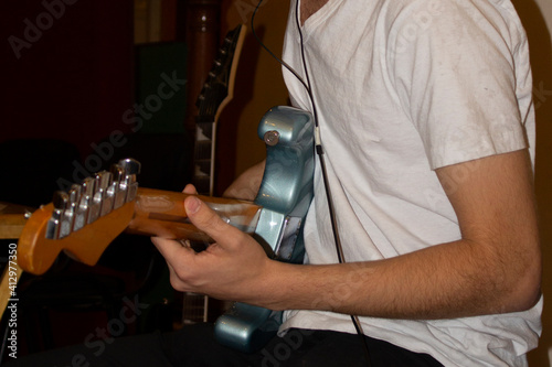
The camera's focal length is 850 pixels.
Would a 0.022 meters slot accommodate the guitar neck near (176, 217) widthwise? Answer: no
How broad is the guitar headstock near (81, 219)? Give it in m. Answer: 0.072 meters
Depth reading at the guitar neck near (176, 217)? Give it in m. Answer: 0.928 meters
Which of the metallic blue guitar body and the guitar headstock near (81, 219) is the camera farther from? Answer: the metallic blue guitar body
